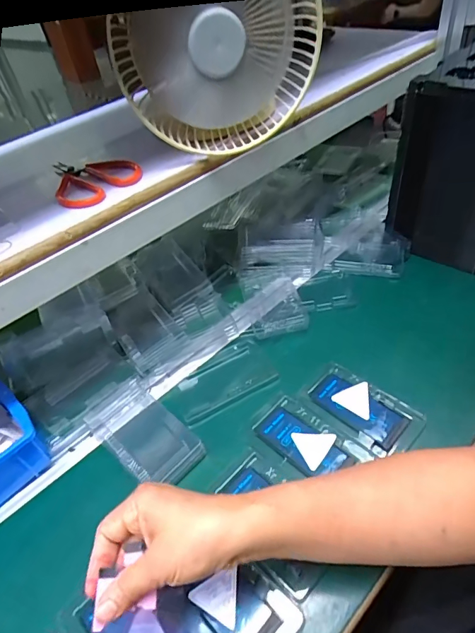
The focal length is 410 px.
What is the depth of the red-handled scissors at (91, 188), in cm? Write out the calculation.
Edge pixels: (58, 186), (139, 181)
True size across the line of sight ≈ 9.0 cm
Size in the image = sqrt((139 - 58)^2 + (186 - 181)^2) = 81 px
Depth = focal length * true size / size in the image = 410 * 9.0 / 81 = 45.6 cm
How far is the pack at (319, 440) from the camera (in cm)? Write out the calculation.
Edge pixels: (278, 399), (367, 461)
True size across the line of sight ≈ 11.6 cm
Size in the image = sqrt((367 - 278)^2 + (461 - 399)^2) = 108 px
Depth = focal length * true size / size in the image = 410 * 11.6 / 108 = 44.0 cm
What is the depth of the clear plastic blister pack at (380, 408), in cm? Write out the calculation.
Edge pixels: (322, 375), (409, 448)
True size across the line of sight ≈ 12.9 cm
Size in the image = sqrt((409 - 322)^2 + (448 - 375)^2) = 114 px
Depth = focal length * true size / size in the image = 410 * 12.9 / 114 = 46.4 cm
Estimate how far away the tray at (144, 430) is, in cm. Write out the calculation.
Edge pixels: (100, 391), (184, 476)
True size across the line of sight ≈ 13.4 cm
Size in the image = sqrt((184 - 100)^2 + (476 - 391)^2) = 120 px
Depth = focal length * true size / size in the image = 410 * 13.4 / 120 = 45.8 cm
